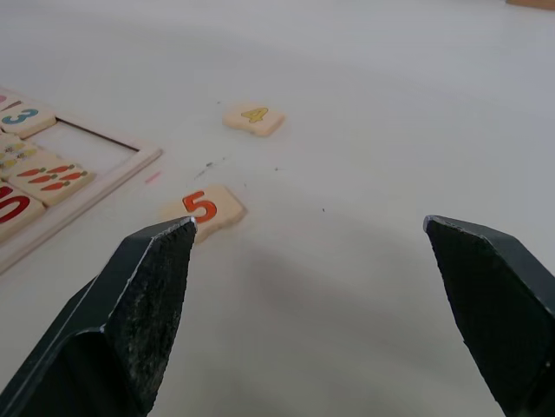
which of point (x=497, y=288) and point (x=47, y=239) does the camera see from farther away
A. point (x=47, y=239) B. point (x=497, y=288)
A.
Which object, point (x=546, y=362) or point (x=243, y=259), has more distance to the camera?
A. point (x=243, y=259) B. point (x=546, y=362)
A.
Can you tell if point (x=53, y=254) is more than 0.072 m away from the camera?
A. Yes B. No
A.
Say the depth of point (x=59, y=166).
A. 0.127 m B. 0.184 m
B.
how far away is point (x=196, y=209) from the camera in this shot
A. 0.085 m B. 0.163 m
B.
